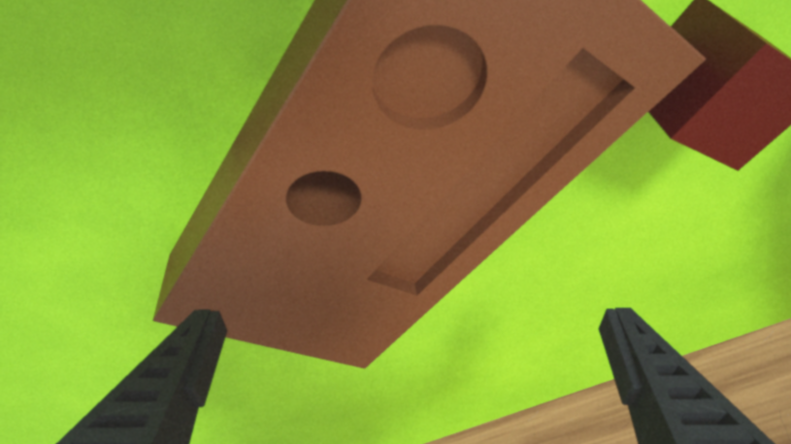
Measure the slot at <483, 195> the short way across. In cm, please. 2 cm.
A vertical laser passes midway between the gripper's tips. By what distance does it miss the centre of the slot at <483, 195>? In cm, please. 3 cm.
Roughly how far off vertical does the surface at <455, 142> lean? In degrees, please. 90 degrees.
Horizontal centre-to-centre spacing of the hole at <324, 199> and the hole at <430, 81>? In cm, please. 4 cm.
